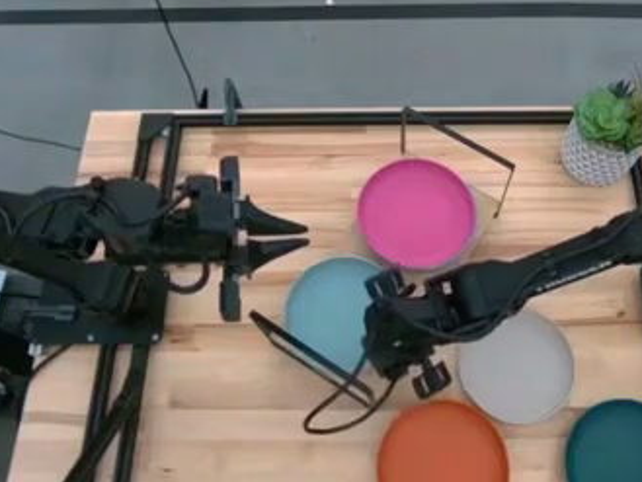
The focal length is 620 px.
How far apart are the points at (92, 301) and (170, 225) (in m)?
0.314
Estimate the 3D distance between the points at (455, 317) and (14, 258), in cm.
58.3
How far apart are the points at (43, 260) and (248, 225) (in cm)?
34.8
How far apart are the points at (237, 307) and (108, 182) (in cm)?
17.3
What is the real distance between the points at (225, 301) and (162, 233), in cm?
10.1
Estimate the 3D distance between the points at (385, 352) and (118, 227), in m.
0.377
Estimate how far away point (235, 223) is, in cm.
69.8
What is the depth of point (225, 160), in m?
0.698
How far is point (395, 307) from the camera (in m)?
0.718
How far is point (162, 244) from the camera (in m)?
0.653
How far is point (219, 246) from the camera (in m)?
0.656
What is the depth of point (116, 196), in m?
0.584
